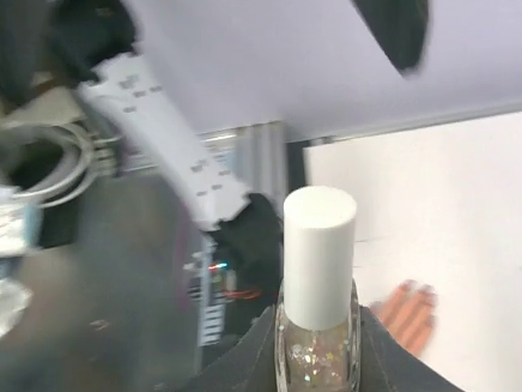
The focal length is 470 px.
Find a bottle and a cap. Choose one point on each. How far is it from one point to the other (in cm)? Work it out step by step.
Bottle: at (317, 305), depth ≈ 10.3 cm
Cap: at (320, 213), depth ≈ 9.4 cm
Gap across the image ≈ 1.9 cm
Depth gap = 10.3 - 9.4 = 0.9 cm
Distance = √(gap across the image² + depth gap²) = √(1.9² + 0.9²) = 2.1 cm
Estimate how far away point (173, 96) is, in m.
0.778
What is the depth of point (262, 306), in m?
0.629
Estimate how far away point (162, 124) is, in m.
0.464
